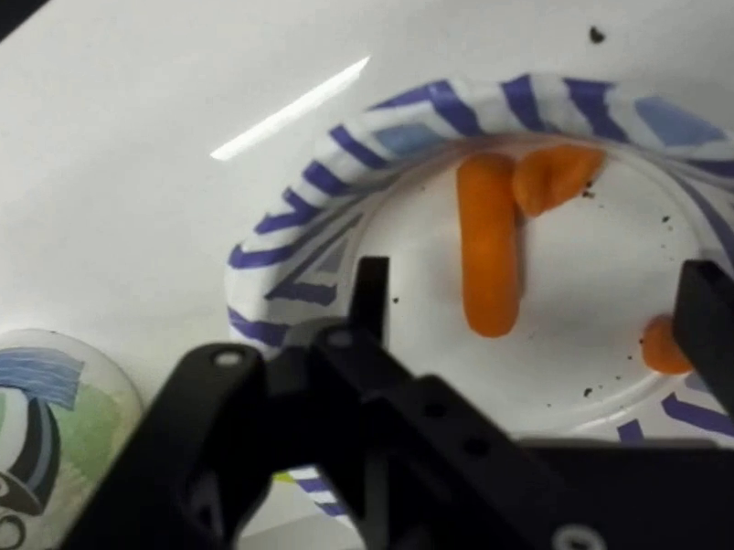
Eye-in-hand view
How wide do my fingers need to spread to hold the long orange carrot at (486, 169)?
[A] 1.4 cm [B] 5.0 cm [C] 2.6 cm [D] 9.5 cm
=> [A] 1.4 cm
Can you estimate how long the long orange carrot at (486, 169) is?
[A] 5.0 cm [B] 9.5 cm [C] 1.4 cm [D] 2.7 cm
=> [A] 5.0 cm
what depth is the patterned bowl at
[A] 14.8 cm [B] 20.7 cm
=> [A] 14.8 cm
